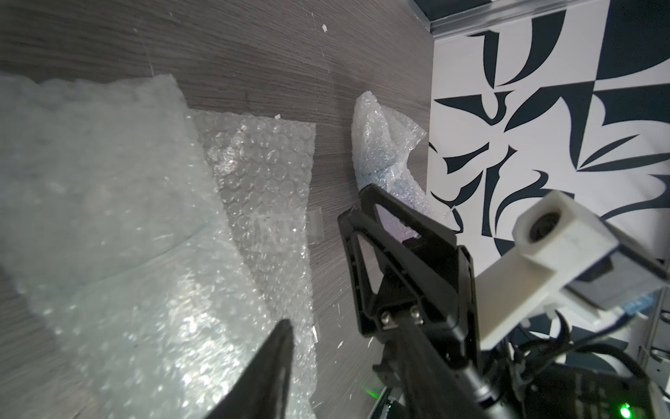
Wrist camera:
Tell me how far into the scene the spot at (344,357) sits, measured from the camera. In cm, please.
36 centimetres.

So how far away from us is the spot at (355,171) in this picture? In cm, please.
31 centimetres.

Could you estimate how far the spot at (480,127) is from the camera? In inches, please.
23 inches.

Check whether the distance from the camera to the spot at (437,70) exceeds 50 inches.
Nope.

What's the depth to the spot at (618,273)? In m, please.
0.09 metres.

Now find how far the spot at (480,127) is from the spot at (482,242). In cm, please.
28 centimetres.

